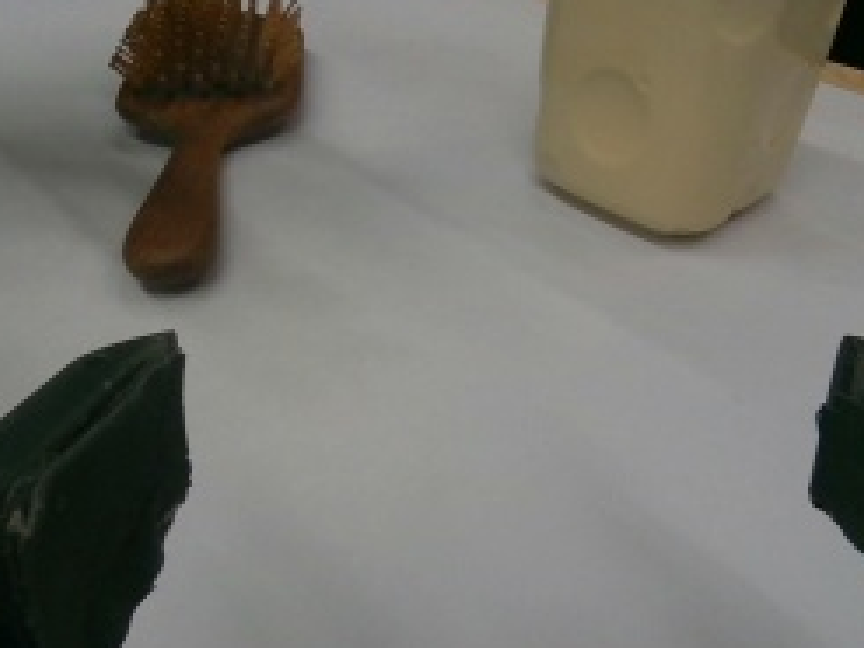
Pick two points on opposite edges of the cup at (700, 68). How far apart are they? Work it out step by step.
Actual size ≈ 9.7 cm
Edge pixels: (542, 55), (817, 78)
Size in the image = √((817 - 542)² + (78 - 55)²) = 276 px
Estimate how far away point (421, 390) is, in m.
0.217
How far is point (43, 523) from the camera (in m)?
0.063
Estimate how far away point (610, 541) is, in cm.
17.9
